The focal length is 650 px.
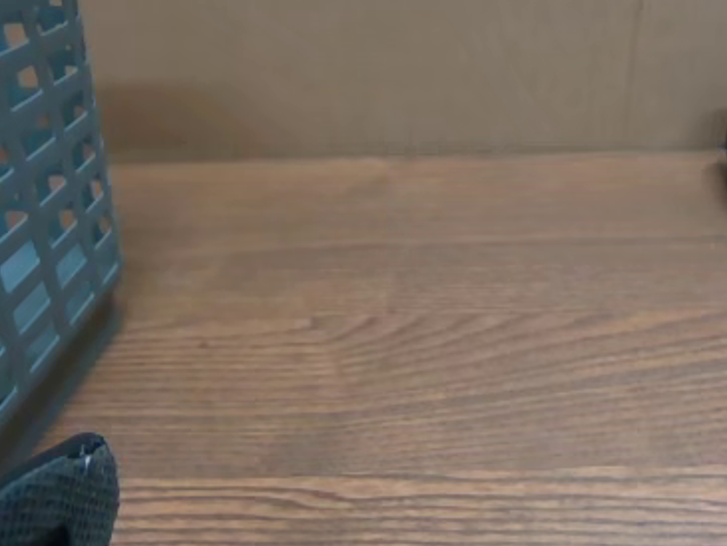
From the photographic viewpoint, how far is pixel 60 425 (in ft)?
1.190

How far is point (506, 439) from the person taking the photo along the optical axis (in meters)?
0.318

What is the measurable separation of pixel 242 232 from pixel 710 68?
442mm

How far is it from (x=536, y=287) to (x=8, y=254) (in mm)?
294

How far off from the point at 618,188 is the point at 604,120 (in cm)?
9.7

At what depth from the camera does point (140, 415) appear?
36.4 centimetres

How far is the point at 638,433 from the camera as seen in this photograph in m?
0.309

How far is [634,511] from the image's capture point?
10.80 inches

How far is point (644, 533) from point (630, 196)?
32.4cm

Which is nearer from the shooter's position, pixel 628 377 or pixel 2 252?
pixel 2 252

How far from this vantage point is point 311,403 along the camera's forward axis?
35.5cm

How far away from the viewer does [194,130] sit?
26.16 inches

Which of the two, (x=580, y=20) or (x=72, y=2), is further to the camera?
(x=580, y=20)

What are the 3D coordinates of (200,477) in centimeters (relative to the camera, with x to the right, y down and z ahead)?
(-7.6, 9.6, 32.3)

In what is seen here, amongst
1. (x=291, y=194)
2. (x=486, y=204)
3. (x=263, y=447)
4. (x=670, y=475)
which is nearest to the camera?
(x=670, y=475)

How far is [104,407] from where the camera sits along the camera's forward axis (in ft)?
1.219

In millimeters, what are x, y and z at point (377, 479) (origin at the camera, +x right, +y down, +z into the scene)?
(8, 96, 308)

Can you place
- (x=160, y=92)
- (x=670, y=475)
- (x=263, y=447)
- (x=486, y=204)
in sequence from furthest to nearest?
(x=160, y=92) → (x=486, y=204) → (x=263, y=447) → (x=670, y=475)

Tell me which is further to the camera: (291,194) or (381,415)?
(291,194)

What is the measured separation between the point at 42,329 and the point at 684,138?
550mm

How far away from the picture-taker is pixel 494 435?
1.050 feet

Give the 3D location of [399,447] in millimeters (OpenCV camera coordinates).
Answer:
(19, 85, 322)

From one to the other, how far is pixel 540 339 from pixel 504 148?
0.967 ft
